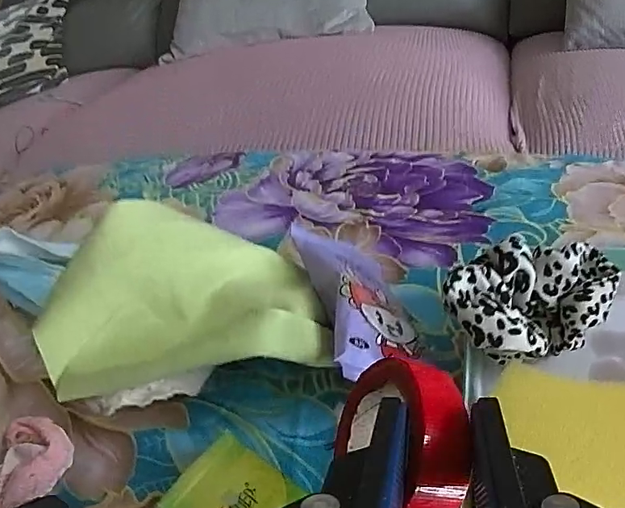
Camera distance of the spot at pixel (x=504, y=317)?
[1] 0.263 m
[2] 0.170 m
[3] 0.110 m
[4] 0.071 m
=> 2
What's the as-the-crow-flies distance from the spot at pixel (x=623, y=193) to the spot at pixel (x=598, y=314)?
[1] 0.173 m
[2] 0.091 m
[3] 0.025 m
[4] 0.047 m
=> 1
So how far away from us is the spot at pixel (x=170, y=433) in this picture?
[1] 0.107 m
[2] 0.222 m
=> 2
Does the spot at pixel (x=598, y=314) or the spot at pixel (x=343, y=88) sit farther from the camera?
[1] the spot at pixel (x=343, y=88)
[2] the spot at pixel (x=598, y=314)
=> 1
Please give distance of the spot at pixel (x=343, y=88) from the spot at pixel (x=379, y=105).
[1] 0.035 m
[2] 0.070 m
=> 2
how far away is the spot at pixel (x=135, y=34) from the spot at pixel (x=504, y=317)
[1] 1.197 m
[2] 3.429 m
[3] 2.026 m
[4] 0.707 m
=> 1
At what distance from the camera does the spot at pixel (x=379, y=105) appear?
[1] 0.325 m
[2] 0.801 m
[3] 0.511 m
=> 3
